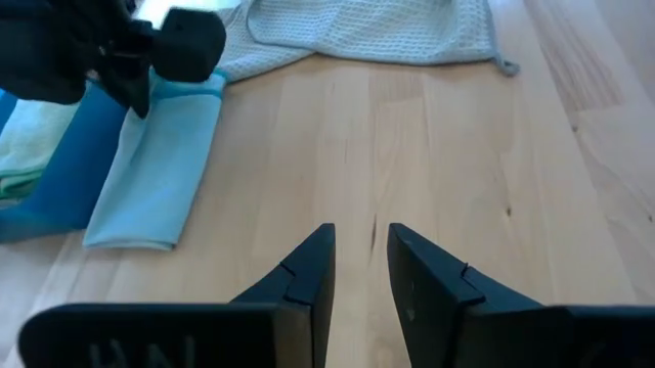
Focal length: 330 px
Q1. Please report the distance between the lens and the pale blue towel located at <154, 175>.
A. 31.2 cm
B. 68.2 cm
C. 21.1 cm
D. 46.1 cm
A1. A

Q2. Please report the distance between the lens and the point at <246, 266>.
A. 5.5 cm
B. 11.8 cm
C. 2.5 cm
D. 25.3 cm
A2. D

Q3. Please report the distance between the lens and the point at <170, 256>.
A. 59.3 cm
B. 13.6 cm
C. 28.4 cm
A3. C

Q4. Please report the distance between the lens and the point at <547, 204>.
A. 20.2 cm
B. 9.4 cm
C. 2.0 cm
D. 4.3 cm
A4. A

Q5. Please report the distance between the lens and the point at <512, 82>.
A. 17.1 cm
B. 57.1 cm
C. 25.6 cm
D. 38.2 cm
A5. C

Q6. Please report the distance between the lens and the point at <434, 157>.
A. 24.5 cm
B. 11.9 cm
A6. A

